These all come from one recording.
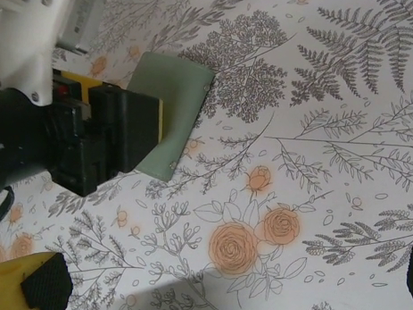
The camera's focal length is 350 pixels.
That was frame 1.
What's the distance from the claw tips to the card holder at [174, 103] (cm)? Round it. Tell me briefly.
roughly 22 cm
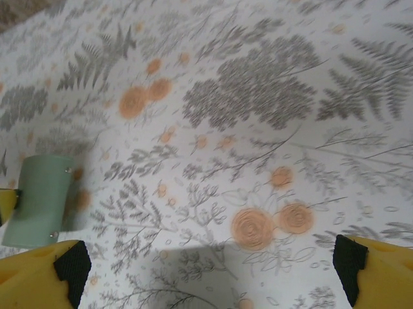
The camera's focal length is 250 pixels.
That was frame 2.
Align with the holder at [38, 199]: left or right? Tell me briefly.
Looks like left.
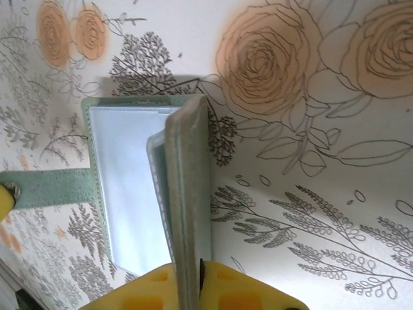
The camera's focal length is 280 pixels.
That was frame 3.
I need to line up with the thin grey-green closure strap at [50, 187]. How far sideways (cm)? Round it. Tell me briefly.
Roughly 8 cm to the left.
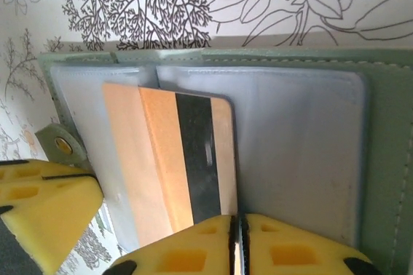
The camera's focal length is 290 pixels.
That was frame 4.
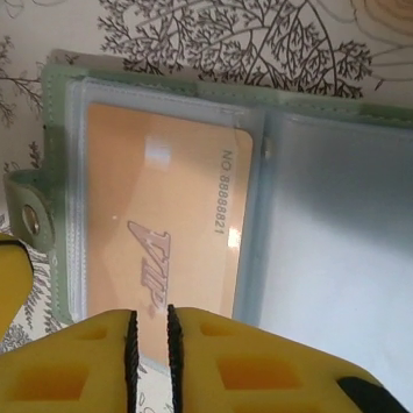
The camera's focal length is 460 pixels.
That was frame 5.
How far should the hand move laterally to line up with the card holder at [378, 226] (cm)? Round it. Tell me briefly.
5 cm to the right, more or less.
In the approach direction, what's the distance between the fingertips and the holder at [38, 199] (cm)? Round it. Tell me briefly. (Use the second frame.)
About 16 cm.
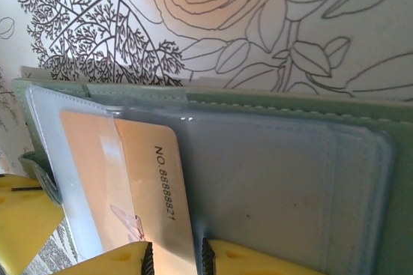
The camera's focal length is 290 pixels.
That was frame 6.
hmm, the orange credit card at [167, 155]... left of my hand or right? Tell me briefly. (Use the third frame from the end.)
Left, no doubt.
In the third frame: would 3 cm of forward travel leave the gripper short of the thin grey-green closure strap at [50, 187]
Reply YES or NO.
YES
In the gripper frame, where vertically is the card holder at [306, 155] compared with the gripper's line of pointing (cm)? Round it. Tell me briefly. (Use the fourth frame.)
Looks like 3 cm up.
